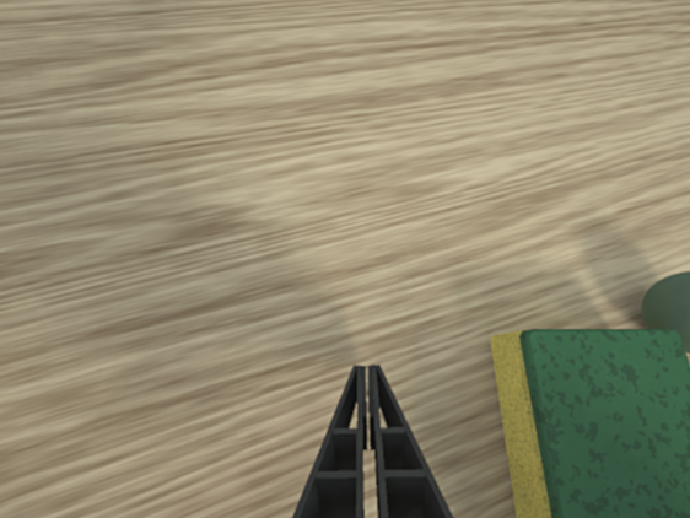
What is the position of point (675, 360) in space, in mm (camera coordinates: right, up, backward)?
(135, -41, -116)

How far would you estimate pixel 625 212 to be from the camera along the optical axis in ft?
0.567

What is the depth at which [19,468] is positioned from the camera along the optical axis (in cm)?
11.4

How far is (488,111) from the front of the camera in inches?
7.48

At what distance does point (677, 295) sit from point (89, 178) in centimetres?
28.3

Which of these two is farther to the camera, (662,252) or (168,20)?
(168,20)

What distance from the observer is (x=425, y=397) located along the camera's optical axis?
131 millimetres

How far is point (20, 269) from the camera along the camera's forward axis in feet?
0.449

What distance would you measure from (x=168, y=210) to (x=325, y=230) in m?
0.077

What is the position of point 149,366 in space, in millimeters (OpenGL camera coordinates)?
(-82, -45, -128)

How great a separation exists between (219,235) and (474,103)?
0.176 m

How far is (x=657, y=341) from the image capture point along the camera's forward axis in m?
0.117

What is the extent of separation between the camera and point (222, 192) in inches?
6.17

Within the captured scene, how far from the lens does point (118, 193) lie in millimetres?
152

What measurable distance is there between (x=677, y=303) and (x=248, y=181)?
8.33 inches

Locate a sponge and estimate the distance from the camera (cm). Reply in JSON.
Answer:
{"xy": [612, 447], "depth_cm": 10.3}
